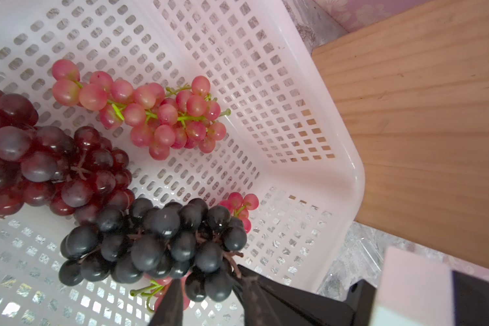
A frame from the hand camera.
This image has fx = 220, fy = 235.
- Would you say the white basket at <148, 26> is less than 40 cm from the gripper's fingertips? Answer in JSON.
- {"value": true}
